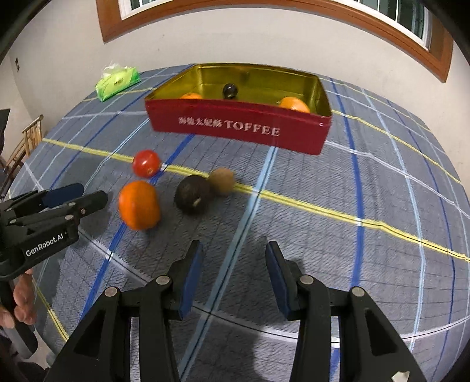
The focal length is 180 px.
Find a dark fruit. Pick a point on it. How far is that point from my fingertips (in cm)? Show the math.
Where the fingertips would meet: pixel (235, 249), depth ≈ 12.9 cm
Dark fruit: pixel (193, 195), depth ≈ 13.7 cm
Ahead = object depth - fingertip depth = 13.7 - 12.9 = 0.8 cm
Right of the fingertips ≈ -3.2 cm
Down from the fingertips ≈ -3.9 cm
Straight-line distance = sqrt(ahead^2 + right^2 + down^2) = sqrt(0.8^2 + (-3.2)^2 + (-3.9)^2) = 5.1 cm
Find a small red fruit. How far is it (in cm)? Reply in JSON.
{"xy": [146, 163], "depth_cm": 16.4}
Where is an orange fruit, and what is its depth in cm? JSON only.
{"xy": [137, 203], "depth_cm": 11.9}
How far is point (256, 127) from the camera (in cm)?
18.7
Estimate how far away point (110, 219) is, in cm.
15.3
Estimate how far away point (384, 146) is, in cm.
21.0
